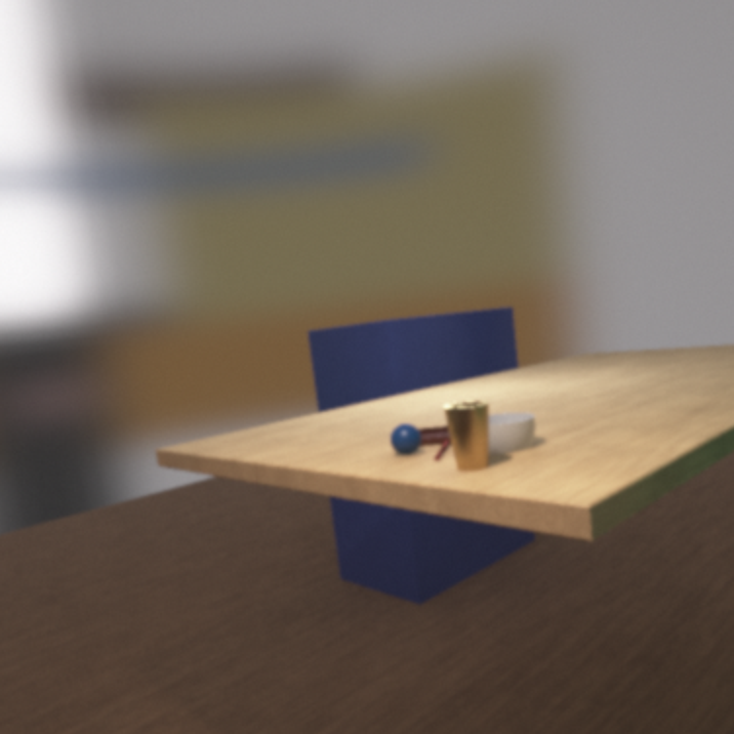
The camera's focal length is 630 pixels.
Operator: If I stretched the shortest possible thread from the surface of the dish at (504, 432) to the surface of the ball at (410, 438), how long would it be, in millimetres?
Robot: 57
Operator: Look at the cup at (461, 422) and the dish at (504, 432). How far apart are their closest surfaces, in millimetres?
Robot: 37
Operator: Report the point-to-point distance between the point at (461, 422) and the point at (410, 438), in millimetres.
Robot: 123
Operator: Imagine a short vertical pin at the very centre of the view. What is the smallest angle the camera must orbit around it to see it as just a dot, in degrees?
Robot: 87
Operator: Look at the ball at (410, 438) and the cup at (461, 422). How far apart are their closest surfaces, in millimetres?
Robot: 86
